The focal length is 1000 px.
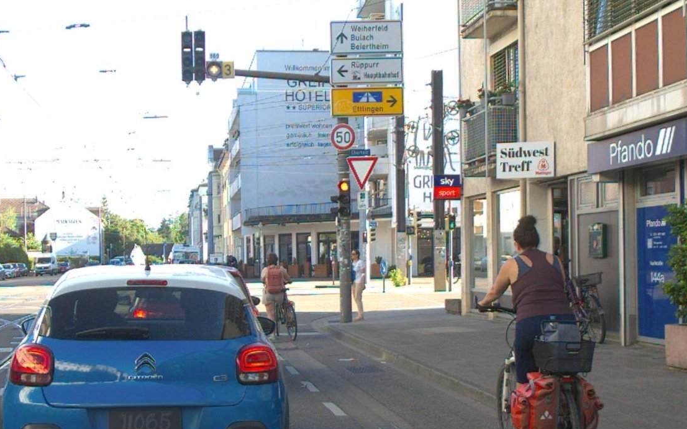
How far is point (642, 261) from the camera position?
1514 cm

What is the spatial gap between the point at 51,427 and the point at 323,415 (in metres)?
5.07

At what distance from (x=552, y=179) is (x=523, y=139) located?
1.21 metres

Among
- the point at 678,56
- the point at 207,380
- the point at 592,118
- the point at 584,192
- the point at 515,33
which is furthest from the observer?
the point at 515,33

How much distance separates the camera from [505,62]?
21552 millimetres

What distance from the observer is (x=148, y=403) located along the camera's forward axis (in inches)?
212

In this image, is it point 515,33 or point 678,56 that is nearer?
point 678,56

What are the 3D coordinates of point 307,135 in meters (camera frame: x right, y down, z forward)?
(-2.71, -5.62, 74.66)

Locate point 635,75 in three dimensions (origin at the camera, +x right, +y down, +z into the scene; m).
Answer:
(3.85, -1.75, 13.81)

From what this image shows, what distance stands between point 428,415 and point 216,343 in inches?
193

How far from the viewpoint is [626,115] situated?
13986mm

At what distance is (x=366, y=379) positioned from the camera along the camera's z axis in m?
13.1

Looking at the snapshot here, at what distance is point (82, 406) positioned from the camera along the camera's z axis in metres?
5.37

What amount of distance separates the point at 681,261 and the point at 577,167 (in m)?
5.24

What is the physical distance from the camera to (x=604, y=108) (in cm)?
1463

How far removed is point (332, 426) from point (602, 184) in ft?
27.6

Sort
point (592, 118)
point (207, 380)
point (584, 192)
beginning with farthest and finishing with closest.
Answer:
1. point (584, 192)
2. point (592, 118)
3. point (207, 380)

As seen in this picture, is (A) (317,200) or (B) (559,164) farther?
(A) (317,200)

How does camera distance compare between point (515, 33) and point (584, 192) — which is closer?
point (584, 192)

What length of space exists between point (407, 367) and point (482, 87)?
370 inches

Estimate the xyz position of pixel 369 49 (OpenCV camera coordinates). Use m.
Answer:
(0.59, -3.63, 23.57)

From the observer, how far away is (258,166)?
73992mm

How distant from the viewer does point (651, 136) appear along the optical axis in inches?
535
